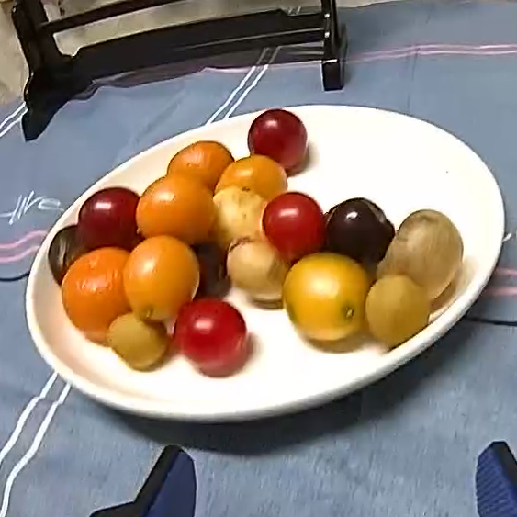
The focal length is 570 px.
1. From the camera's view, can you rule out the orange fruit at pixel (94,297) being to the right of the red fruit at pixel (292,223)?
Yes
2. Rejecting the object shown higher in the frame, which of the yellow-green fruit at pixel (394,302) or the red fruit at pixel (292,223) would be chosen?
The yellow-green fruit
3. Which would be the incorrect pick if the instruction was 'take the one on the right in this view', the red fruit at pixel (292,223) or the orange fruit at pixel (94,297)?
The orange fruit
